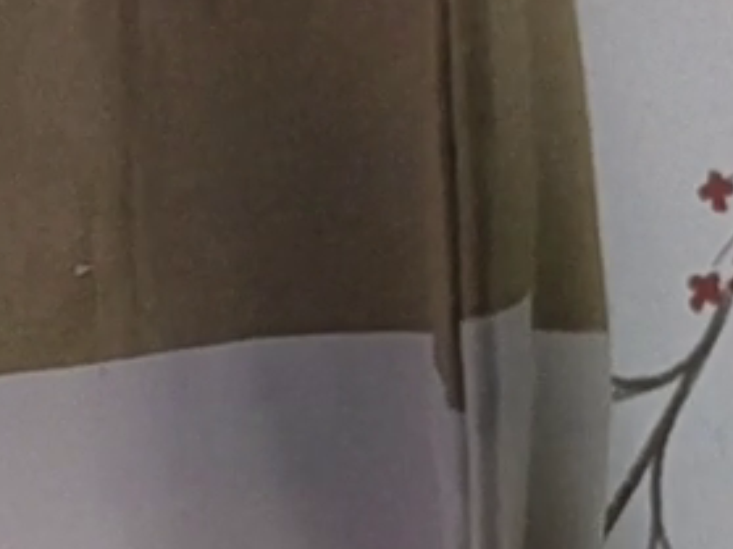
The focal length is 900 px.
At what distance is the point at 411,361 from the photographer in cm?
10.5

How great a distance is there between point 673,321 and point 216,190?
6.4cm

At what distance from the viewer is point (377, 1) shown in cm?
11.2

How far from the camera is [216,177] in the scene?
12.2cm

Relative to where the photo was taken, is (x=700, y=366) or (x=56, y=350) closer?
(x=700, y=366)

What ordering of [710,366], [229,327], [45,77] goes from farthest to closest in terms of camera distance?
[45,77] → [229,327] → [710,366]

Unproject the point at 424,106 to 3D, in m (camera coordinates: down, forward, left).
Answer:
(-0.020, 0.107, -0.007)

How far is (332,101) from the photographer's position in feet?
0.374

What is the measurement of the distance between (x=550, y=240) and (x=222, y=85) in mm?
53

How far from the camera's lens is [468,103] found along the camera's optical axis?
0.338 ft

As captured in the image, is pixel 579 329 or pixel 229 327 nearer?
pixel 579 329

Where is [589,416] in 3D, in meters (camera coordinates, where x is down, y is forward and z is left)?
(0.016, 0.096, -0.025)

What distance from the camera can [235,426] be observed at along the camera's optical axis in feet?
0.385

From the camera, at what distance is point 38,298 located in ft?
0.457

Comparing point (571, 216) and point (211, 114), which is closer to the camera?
point (571, 216)

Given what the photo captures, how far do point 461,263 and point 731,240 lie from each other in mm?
31

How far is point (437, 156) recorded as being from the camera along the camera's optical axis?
0.105 metres

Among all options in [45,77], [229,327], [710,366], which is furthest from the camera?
[45,77]

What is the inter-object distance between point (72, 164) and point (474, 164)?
6.9 centimetres

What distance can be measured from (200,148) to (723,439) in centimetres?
7.9

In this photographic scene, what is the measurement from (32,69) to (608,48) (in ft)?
0.314

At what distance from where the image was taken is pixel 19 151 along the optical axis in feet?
0.471

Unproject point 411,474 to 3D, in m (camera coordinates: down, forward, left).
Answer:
(0.023, 0.104, -0.005)
